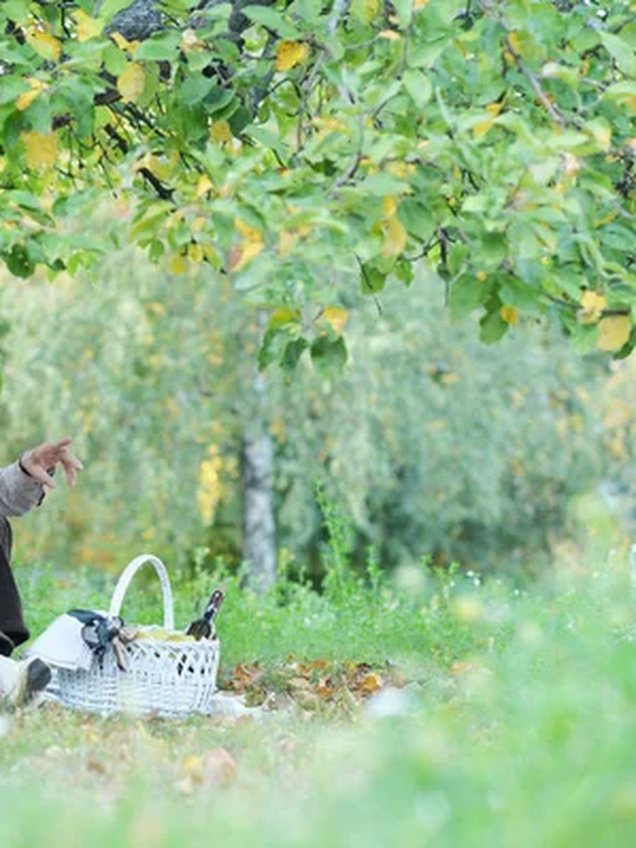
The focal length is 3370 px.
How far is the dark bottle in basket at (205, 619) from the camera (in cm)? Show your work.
Opposite edges: (222, 590), (189, 636)
Physical size ≈ 19.1 cm
Size in pixels = sqrt((222 - 189)^2 + (636 - 590)^2) = 57 px
Depth = focal length * physical size / size in pixels = 3370 * 19.1 / 57 = 1129.2 cm
